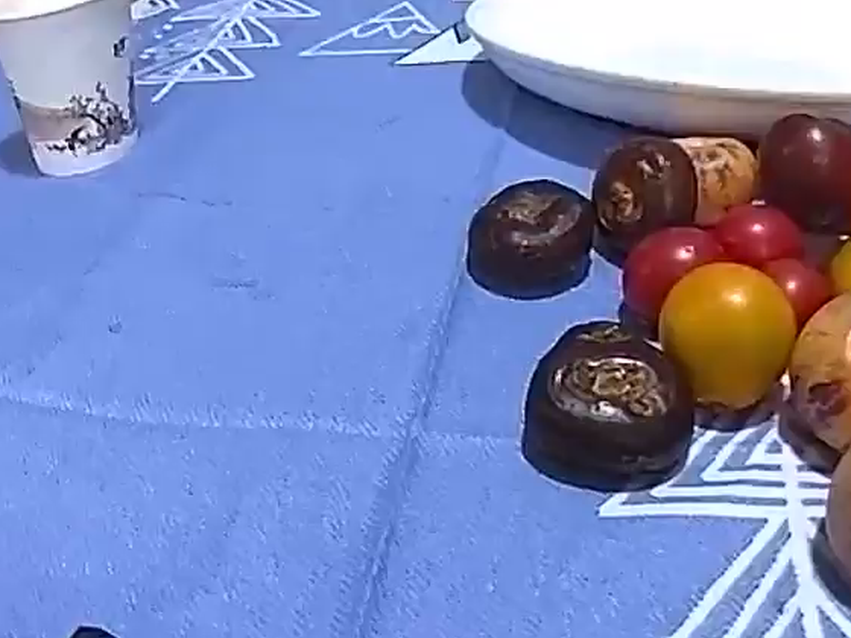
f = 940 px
Input: Tell me the width of the dark fruit at pixel <529, 237> in the real world.
A. 0.024 meters
B. 0.040 meters
Output: B
Input: For my depth test, please say which of the small red tomato at pixel <664, 258> and the white oval plate is the farther object.
A. the white oval plate
B. the small red tomato
Output: A
Input: Distance from the small red tomato at pixel <664, 258> to the dark fruit at pixel <529, 237>?
A. 0.073 meters
B. 0.045 meters
Output: B
Input: distance camera the dark fruit at pixel <529, 237>
A. 0.178 meters
B. 0.294 meters
C. 0.485 meters
Output: B
